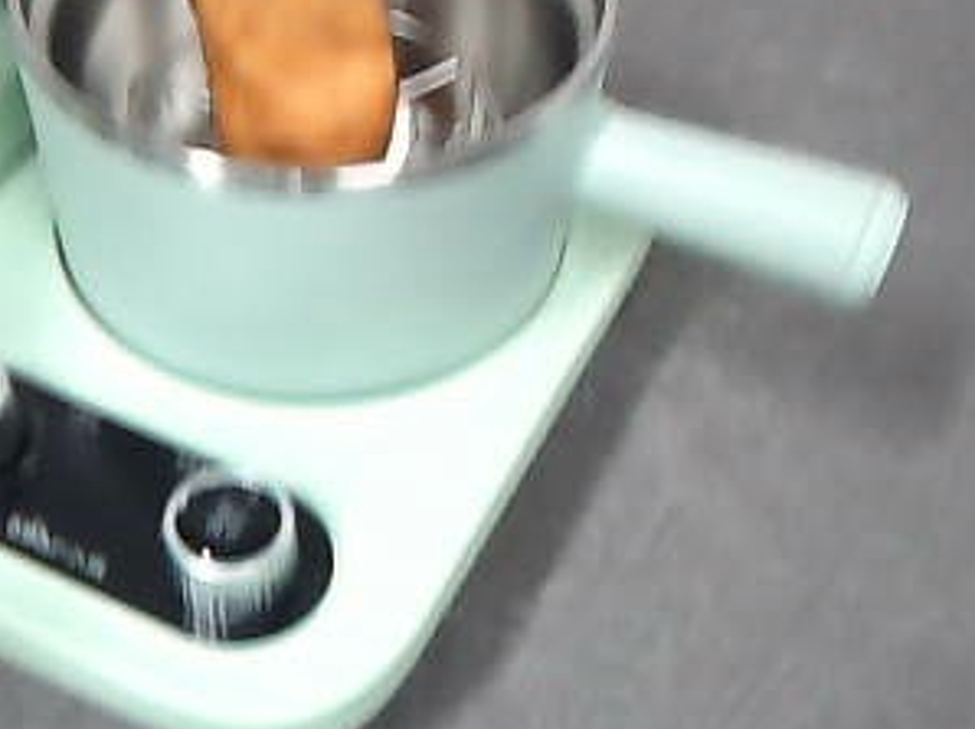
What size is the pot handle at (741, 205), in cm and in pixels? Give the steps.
Real size ~ 7.8 cm
Edges: (588, 162), (893, 249)
Apparent size = sqrt((893 - 588)**2 + (249 - 162)**2) = 317 px
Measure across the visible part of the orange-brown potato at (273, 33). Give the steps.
Real size ~ 4.8 cm
Edges: (204, 48), (386, 11)
Apparent size = sqrt((386 - 204)**2 + (48 - 11)**2) = 186 px
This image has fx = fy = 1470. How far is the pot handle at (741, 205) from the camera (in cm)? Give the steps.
Depth = focal length * real size / apparent size = 1470 * 7.8 / 317 = 36.2 cm
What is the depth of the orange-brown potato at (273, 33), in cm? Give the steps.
Depth = focal length * real size / apparent size = 1470 * 4.8 / 186 = 37.9 cm
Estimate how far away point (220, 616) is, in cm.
36.1
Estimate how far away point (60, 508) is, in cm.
38.2
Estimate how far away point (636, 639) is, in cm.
42.7
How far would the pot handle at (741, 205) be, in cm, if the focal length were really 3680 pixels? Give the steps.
Depth = focal length * real size / apparent size = 3680 * 7.8 / 317 = 90.5 cm
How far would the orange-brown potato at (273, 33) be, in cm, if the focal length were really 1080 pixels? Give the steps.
Depth = focal length * real size / apparent size = 1080 * 4.8 / 186 = 27.9 cm
